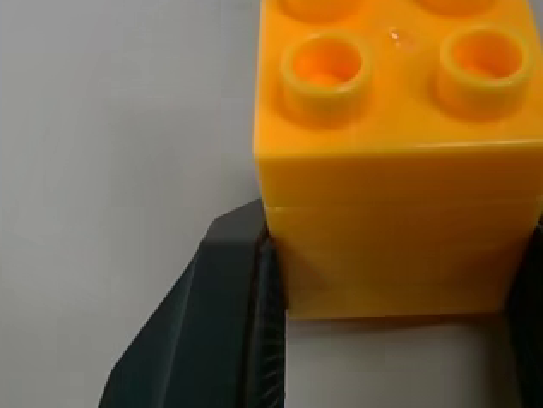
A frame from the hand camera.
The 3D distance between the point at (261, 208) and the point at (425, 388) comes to 3.3 cm.
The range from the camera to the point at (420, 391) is 9.2 cm.
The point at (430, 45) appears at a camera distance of 7.7 cm.
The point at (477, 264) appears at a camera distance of 8.7 cm.
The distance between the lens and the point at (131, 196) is 12.7 cm.
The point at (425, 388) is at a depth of 9.2 cm.
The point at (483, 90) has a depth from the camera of 6.7 cm.
